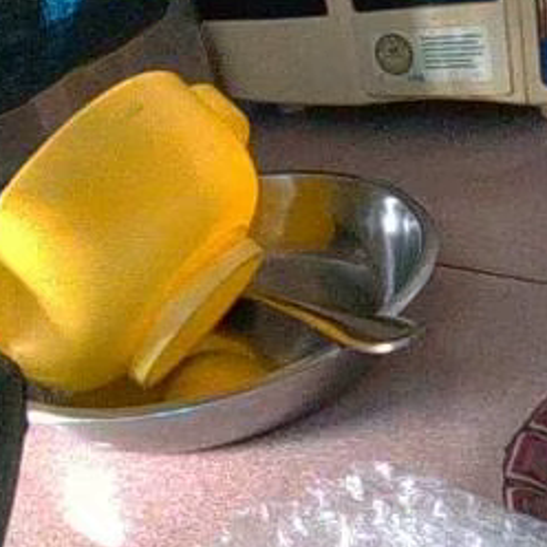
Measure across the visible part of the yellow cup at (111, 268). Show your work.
Actual size: about 7.4 cm
Edge pixels: (9, 181), (202, 345)
Size in pixels = sqrt((202 - 9)^2 + (345 - 181)^2) = 253 px
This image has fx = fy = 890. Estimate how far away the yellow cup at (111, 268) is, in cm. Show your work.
Depth = focal length * actual size / size in pixels = 890 * 7.4 / 253 = 26.0 cm
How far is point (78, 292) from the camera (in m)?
0.247
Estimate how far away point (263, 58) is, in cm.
45.2
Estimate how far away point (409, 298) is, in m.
0.254
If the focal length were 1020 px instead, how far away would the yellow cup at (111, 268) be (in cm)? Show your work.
Depth = focal length * actual size / size in pixels = 1020 * 7.4 / 253 = 29.8 cm
